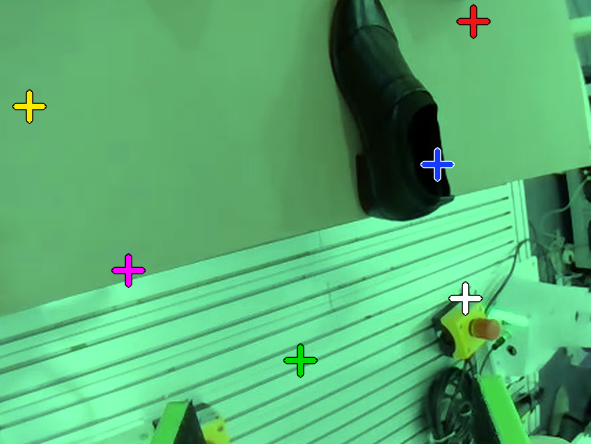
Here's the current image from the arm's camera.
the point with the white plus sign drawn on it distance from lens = 820 mm
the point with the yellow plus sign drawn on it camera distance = 366 mm
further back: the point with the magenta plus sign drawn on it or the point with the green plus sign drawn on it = the point with the green plus sign drawn on it
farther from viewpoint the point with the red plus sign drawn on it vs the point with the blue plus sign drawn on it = the point with the red plus sign drawn on it
